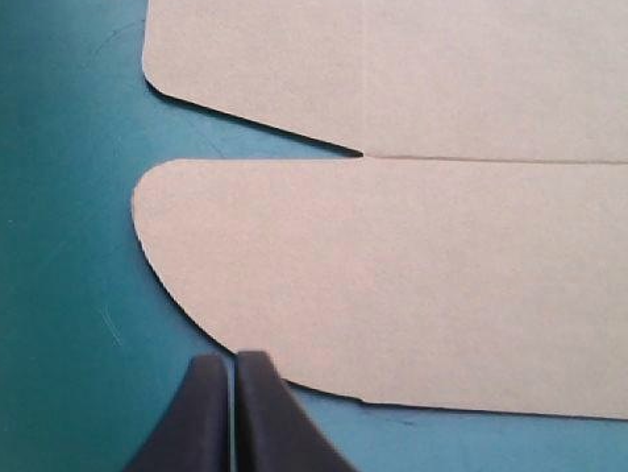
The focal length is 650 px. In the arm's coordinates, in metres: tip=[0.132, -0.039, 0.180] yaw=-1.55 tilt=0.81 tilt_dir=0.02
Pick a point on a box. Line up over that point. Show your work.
Box: at (400, 277)
Spot straight below the gripper: (231, 468)
Offset right in the image ≈ 0.066 m
Offset up in the image ≈ 0.067 m
Image right, in the arm's axes = (cos(yaw), sin(yaw)) = (cos(-1.55), sin(-1.55)) = (0.021, -1.000)
Image up, in the arm's axes = (-sin(yaw), cos(yaw)) = (1.000, 0.021)
Move = offset right × image right + offset up × image up = 0.066 × (0.021, -1.000) + 0.067 × (1.000, 0.021) = (0.068, -0.065) m
New position = tip + move = (0.132, -0.039) + (0.068, -0.065) = (0.200, -0.104) m
Length of the move = √(0.068² + (-0.065)²) = 0.094 m
Lined up already (within 0.02 m)? 0.094 ≥ 0.02, so no
